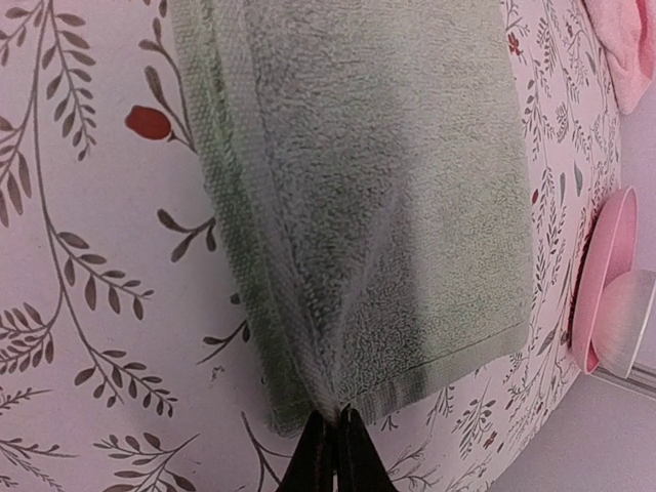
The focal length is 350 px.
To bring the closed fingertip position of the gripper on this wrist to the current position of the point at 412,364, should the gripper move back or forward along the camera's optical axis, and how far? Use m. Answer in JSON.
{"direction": "forward", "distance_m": 0.041}

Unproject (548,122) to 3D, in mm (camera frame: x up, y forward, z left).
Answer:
(73, 173, -132)

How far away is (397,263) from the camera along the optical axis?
0.387ft

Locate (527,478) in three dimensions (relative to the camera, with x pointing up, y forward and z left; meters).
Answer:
(-0.266, 0.291, -0.225)

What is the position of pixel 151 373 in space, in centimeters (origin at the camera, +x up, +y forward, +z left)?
(-3.4, 8.0, 4.7)

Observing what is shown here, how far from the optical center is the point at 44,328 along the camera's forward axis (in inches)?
2.46

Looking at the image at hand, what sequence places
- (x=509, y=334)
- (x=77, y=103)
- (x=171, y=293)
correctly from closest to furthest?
(x=77, y=103) → (x=171, y=293) → (x=509, y=334)

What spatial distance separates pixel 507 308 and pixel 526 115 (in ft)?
0.340

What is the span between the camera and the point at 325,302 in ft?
0.344

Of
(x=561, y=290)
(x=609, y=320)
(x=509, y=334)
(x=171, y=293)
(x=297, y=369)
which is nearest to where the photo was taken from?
(x=171, y=293)

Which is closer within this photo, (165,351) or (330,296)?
(165,351)

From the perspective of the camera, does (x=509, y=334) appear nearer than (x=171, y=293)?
No

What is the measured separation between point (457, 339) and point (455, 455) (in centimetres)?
10.4

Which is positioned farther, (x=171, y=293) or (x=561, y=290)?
(x=561, y=290)

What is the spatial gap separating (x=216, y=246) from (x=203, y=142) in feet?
0.084

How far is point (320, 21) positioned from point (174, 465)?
0.461 ft

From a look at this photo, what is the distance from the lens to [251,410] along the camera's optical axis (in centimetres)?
9.9

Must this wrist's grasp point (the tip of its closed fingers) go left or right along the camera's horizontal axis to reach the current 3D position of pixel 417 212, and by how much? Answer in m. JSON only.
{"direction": "right", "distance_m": 0.029}

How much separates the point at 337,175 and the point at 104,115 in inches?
2.52

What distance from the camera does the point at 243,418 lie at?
0.098 metres

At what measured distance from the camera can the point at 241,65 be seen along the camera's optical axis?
0.254ft

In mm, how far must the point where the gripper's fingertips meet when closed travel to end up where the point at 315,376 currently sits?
18

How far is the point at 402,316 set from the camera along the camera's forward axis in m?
0.125

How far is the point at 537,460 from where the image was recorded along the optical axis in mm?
308

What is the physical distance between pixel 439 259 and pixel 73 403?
0.131 m

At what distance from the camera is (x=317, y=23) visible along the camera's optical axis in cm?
8.5

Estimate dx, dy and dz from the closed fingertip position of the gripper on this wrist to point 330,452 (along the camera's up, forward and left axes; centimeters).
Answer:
(0.0, -1.7, 0.1)
